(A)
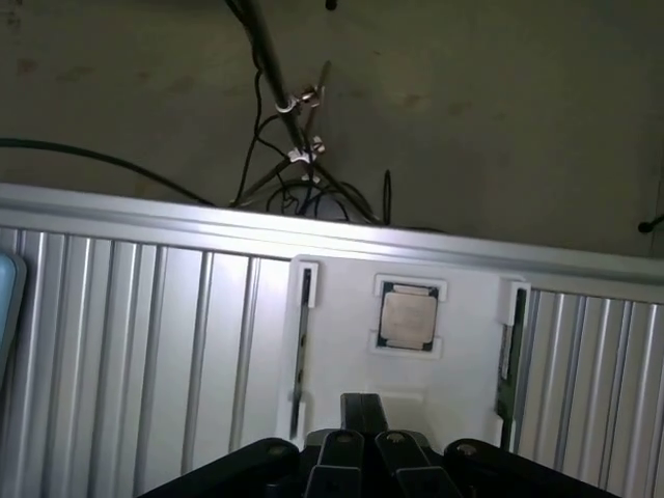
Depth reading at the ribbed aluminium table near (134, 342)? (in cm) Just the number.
34
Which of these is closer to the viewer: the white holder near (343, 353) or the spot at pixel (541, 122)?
white holder near (343, 353)
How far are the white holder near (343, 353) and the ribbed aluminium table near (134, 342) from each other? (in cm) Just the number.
18
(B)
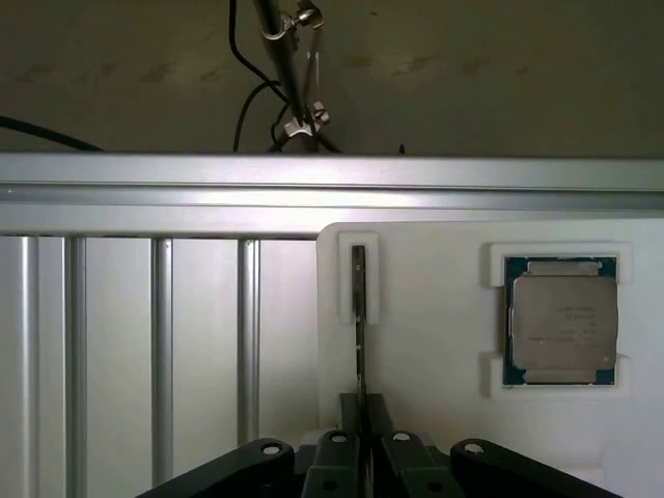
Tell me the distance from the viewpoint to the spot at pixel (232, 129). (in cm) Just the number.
103
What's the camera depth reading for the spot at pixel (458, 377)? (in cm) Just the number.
17
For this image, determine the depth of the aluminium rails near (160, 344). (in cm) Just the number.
19
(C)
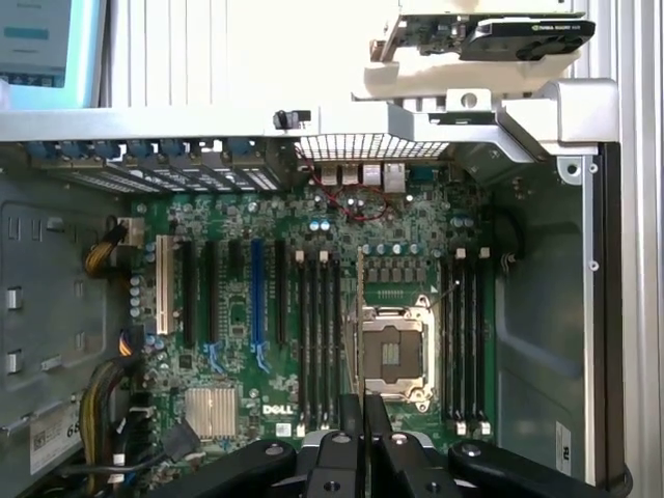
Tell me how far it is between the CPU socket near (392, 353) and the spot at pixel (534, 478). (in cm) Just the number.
27
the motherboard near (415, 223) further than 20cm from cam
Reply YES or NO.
YES
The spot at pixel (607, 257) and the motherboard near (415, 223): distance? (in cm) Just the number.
17
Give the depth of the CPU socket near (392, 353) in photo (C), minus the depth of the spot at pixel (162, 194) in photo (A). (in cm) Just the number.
-82
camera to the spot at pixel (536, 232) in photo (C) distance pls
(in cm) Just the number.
28
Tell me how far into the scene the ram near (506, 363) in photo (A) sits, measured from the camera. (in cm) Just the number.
32
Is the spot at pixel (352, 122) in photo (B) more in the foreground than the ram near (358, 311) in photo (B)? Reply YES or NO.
NO
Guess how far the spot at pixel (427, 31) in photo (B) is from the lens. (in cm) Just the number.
104
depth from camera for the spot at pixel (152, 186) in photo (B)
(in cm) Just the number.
18
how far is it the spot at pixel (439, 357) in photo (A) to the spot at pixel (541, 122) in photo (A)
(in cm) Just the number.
112
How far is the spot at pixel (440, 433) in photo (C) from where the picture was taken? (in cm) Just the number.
36
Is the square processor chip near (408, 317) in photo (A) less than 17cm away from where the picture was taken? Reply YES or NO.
NO
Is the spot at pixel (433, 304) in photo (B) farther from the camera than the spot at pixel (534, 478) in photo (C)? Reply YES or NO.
YES
